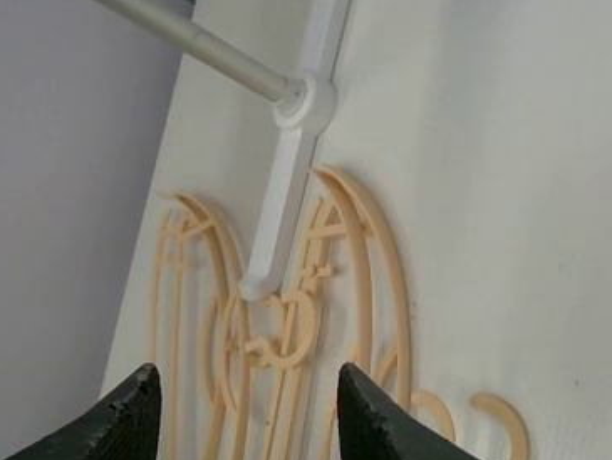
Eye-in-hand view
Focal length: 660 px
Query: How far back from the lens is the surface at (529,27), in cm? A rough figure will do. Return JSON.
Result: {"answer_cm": 47}
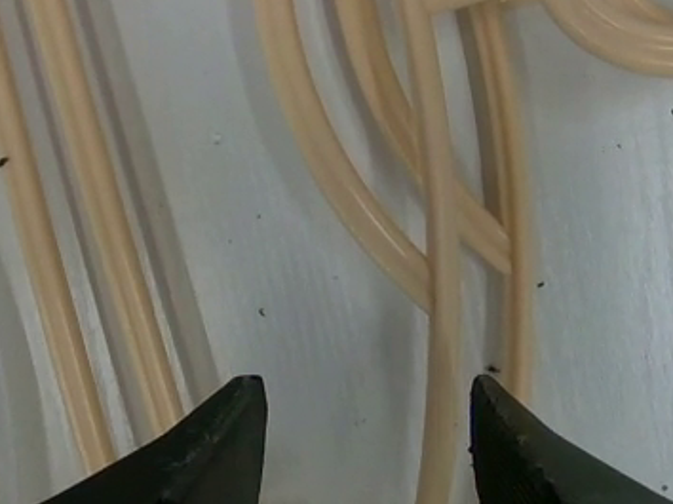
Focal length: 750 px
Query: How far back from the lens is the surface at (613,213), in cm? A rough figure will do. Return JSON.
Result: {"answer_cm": 19}
